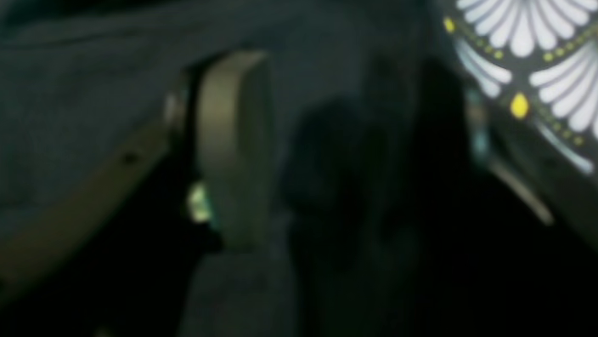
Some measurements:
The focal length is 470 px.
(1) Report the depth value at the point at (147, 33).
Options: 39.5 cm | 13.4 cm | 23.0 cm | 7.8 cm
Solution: 13.4 cm
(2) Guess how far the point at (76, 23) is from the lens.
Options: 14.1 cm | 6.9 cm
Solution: 14.1 cm
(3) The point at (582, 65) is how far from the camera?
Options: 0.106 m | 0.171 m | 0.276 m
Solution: 0.106 m
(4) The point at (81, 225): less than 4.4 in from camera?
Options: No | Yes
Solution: Yes
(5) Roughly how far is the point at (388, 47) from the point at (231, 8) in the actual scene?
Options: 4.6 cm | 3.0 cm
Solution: 4.6 cm
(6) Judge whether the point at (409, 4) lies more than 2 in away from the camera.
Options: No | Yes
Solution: Yes
